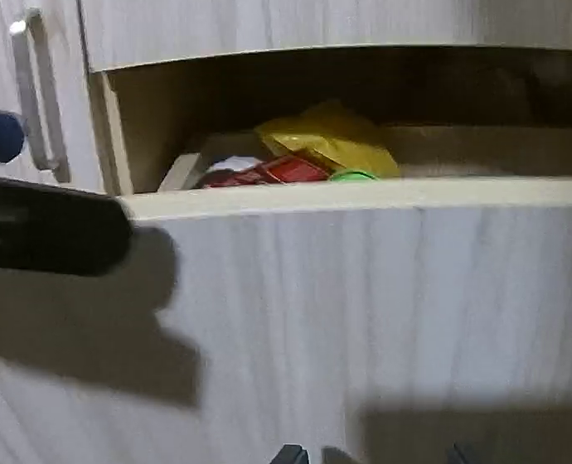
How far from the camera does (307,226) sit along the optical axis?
0.15 metres

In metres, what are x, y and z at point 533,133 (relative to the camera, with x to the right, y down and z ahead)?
(0.190, -0.081, 0.447)

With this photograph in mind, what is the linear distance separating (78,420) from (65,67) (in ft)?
0.73

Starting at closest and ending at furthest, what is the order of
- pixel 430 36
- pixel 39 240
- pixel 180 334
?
pixel 39 240 < pixel 180 334 < pixel 430 36

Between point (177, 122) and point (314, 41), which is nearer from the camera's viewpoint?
point (314, 41)

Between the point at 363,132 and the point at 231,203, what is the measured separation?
0.31m

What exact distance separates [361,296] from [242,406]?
52 millimetres

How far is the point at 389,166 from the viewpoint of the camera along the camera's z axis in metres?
0.44

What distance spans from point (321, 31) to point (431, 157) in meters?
0.18

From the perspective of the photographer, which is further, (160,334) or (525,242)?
(160,334)

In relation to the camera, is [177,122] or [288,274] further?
[177,122]

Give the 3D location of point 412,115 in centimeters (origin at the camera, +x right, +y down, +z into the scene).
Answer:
(10.0, -9.6, 48.2)

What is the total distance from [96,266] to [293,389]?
0.240 feet

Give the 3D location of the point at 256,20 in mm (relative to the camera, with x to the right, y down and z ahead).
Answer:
(-18, -113, 313)

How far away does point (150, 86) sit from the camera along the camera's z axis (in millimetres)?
399

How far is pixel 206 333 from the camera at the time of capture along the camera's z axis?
0.535 feet

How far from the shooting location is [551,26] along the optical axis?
0.972 ft

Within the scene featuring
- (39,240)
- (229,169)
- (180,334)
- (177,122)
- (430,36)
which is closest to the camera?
(39,240)

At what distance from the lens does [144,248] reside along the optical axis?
151 millimetres

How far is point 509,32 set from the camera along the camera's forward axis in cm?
30.1

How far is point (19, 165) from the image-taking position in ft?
1.19

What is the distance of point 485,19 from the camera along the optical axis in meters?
0.30

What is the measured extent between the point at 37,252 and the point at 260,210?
2.12 inches
